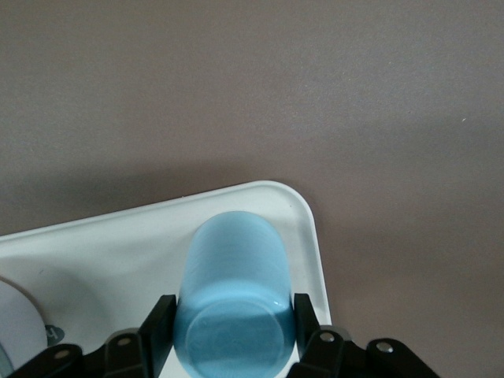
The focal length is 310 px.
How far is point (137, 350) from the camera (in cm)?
10.8
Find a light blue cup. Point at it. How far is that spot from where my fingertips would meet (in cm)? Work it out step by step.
Where the fingertips would meet: at (235, 307), depth ≈ 16.4 cm
Light blue cup: at (235, 331), depth ≈ 12.8 cm
Ahead = object depth - fingertip depth = 12.8 - 16.4 = -3.6 cm
Right of the fingertips ≈ 0.2 cm
Down from the fingertips ≈ -0.4 cm
Straight-line distance = sqrt(ahead^2 + right^2 + down^2) = sqrt((-3.6)^2 + 0.2^2 + (-0.4)^2) = 3.6 cm
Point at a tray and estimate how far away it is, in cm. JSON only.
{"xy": [95, 273], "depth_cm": 21.1}
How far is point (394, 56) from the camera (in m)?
0.202
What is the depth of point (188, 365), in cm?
13.1
